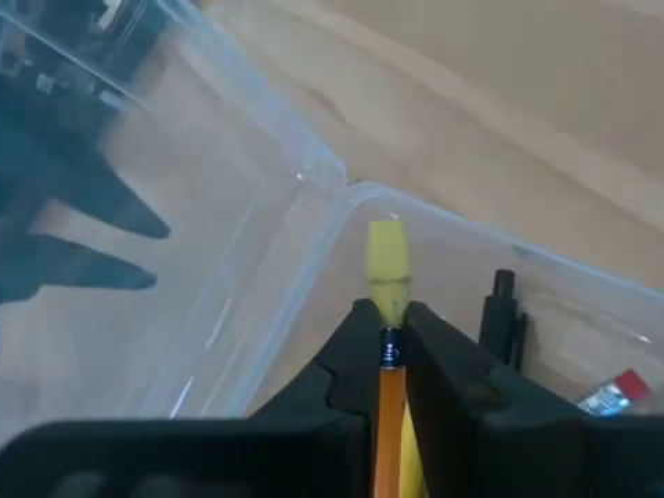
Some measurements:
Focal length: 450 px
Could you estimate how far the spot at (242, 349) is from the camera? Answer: 8.8 in
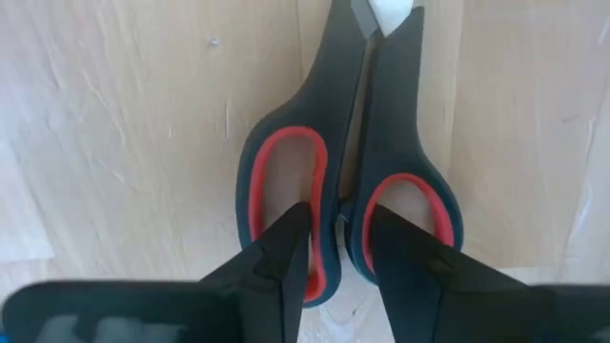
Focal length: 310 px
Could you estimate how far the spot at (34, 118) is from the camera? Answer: 3.3 in
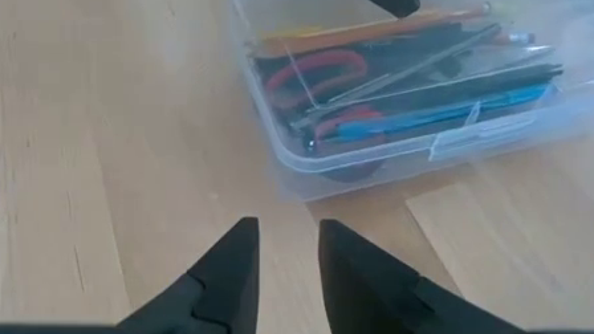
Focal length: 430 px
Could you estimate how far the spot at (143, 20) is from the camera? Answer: 11.5 in
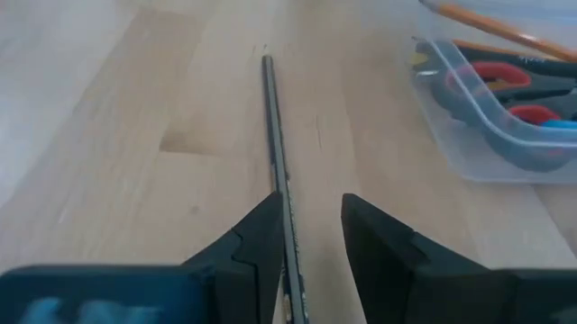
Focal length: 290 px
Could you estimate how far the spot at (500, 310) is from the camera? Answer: 1.5 in
